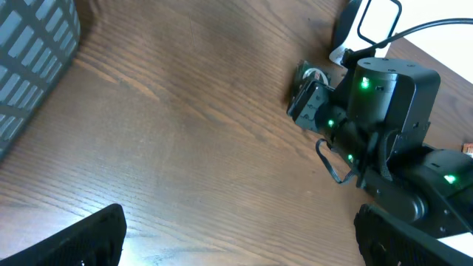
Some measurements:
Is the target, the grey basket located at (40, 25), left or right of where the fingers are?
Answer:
left
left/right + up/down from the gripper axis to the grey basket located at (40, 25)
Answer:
6.6 in to the left and 2.6 in up
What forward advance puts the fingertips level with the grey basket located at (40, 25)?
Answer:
5.9 in
